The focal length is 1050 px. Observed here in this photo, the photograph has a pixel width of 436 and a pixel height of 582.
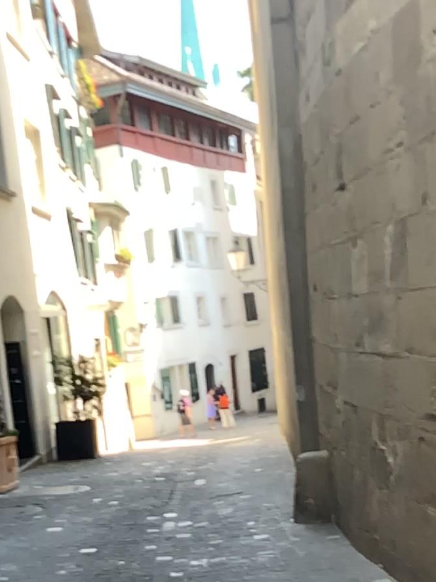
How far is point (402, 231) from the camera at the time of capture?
14.9ft

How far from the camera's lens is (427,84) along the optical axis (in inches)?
164

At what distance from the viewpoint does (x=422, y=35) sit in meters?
4.21

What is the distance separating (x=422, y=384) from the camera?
4399mm

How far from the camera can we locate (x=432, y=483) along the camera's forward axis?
4.30 m
